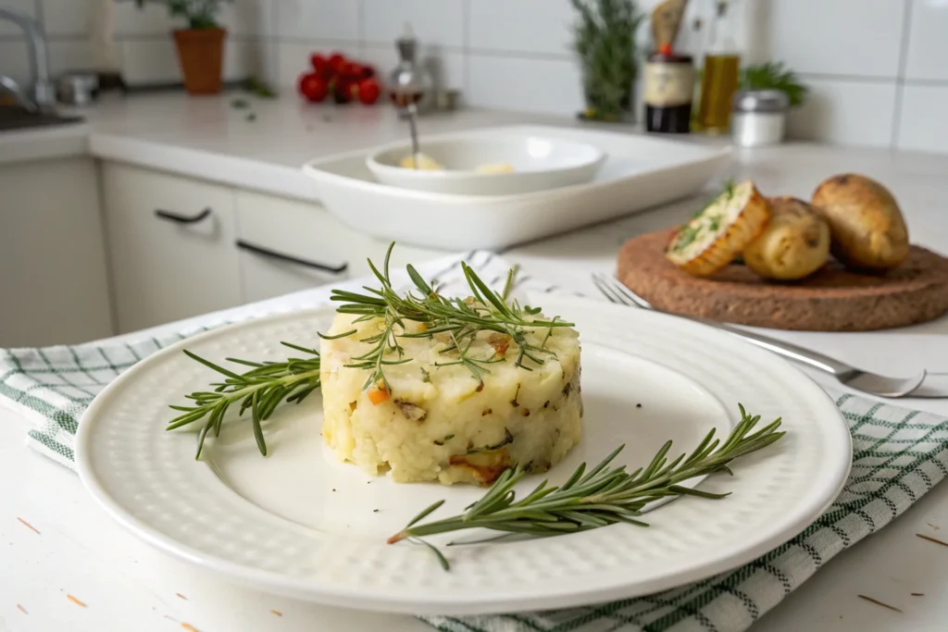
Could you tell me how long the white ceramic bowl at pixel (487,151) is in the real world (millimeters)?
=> 172 mm
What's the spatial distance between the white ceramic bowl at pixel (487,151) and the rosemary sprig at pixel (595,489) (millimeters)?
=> 637 mm
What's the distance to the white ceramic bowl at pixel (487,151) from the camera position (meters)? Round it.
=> 1.16 m
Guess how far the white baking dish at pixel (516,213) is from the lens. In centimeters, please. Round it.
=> 92 cm
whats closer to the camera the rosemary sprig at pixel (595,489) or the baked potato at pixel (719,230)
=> the rosemary sprig
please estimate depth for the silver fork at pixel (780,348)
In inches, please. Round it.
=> 29 in
